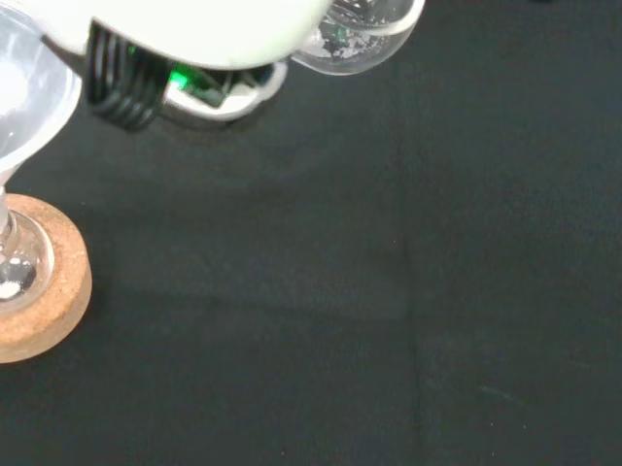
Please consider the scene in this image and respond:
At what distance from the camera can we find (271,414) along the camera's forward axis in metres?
0.311

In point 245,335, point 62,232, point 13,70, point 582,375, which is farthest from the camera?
point 582,375

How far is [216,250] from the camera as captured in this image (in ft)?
1.132

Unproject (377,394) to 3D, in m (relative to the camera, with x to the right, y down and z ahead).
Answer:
(0.035, 0.090, 0.331)

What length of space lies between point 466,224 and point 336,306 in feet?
0.378

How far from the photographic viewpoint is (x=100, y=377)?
0.977 feet

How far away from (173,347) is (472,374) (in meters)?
0.174

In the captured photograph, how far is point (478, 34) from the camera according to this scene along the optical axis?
0.498 m

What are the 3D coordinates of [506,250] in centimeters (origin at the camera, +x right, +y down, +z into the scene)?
(13.0, 1.2, 40.1)

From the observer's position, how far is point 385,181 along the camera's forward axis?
0.401m

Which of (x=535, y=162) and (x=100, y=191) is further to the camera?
(x=535, y=162)

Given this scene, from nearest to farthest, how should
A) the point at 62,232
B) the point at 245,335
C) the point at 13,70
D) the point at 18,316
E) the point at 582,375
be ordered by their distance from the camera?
the point at 13,70, the point at 18,316, the point at 62,232, the point at 245,335, the point at 582,375

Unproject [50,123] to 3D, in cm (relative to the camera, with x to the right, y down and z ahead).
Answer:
(-8.0, -3.4, 18.2)

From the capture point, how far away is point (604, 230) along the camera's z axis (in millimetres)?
434

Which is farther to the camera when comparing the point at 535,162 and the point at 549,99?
the point at 549,99

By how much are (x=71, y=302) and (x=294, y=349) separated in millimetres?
119

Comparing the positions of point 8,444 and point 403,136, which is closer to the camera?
point 8,444

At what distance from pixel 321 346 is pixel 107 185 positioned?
0.506ft

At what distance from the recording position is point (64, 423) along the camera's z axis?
0.932ft

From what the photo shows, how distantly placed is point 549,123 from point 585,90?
0.061 m

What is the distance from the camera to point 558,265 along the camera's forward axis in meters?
0.407

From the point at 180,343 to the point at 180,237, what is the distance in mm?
63

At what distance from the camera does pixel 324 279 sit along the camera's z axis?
35.5cm
